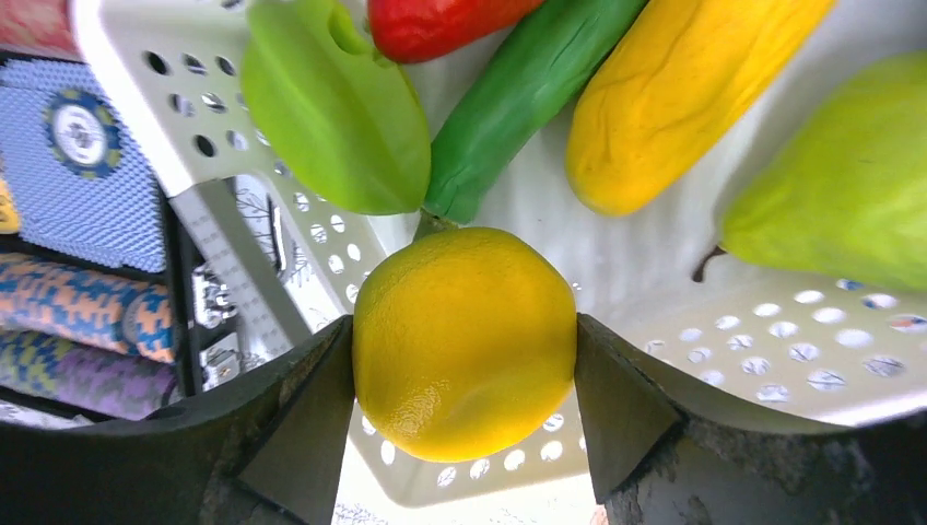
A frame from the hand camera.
the round yellow fruit at (465, 308) est. width: 6.0 centimeters
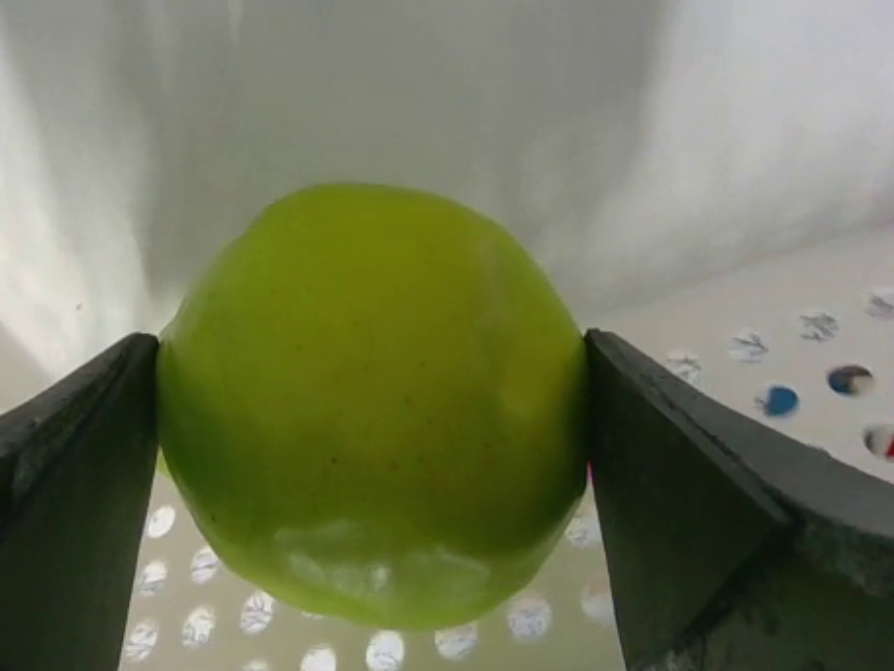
the green pear at (371, 377) est. width: 6.3 centimeters
